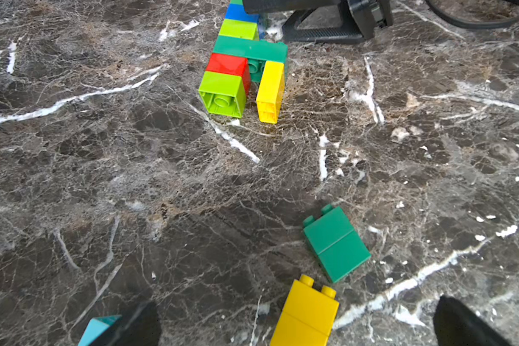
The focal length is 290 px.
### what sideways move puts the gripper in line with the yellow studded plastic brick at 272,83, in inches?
Left by 0.6 inches

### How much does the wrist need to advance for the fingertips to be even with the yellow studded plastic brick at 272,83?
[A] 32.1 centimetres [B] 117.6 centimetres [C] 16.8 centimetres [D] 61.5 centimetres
C

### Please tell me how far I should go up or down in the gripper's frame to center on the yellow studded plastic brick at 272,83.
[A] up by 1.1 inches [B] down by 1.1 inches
A

